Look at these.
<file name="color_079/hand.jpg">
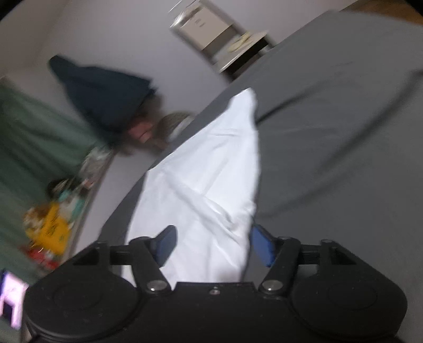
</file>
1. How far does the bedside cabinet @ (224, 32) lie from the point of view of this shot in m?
1.168 m.
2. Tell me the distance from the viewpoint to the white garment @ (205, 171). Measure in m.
0.358 m.
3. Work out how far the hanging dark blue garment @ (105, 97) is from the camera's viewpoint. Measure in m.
1.132 m.
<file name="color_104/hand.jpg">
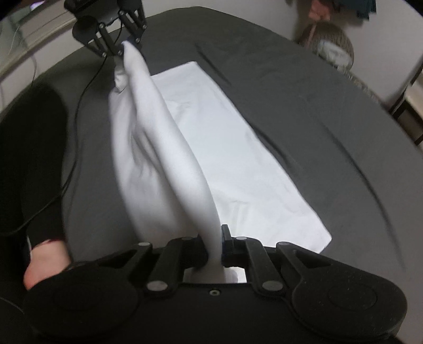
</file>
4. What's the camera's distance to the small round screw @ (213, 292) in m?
0.060 m.
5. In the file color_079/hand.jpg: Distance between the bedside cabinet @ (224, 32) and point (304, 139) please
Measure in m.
1.434 m.
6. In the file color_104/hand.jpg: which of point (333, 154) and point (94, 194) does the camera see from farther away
Point (333, 154).
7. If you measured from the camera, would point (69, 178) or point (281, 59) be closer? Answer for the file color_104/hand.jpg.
Point (69, 178).
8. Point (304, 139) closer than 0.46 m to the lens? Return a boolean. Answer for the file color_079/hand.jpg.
True
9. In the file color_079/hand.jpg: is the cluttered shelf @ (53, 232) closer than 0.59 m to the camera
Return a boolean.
False
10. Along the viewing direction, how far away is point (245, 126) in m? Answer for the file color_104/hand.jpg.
0.329 m.
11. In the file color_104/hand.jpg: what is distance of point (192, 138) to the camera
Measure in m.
0.319 m.
